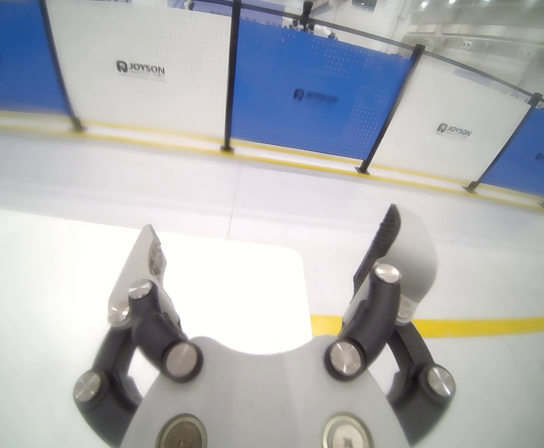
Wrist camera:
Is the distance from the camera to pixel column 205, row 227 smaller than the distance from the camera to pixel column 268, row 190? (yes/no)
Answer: yes
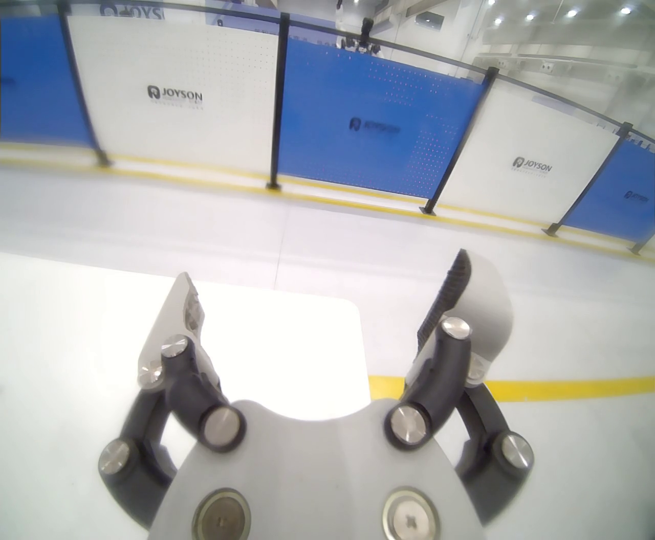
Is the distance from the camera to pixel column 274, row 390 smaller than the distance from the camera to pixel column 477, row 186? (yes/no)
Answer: yes
